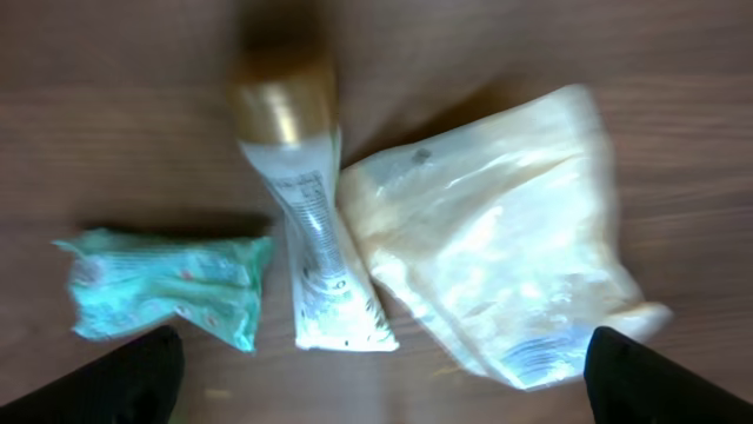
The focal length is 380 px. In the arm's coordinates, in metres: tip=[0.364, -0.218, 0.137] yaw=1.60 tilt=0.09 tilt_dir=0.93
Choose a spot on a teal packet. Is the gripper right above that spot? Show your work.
Teal packet: pixel (145, 278)
Going straight down, the gripper lands at: (359, 145)
Gap right in the image ≈ -0.129 m
Gap up in the image ≈ -0.072 m
Image right, in the arm's axes = (cos(yaw), sin(yaw)) = (cos(1.60), sin(1.60)) = (-0.029, 1.000)
Image up, in the arm's axes = (-sin(yaw), cos(yaw)) = (-1.000, -0.029)
Move = gap right × image right + gap up × image up = -0.129 × (-0.029, 1.000) + (-0.072) × (-1.000, -0.029) = (0.076, -0.127) m
New position = tip + move = (0.364, -0.218) + (0.076, -0.127) = (0.440, -0.345) m
Length of the move = √(0.076² + (-0.127)²) = 0.148 m
Lined up (within 0.02 m)? 0.148 ≥ 0.02, so no
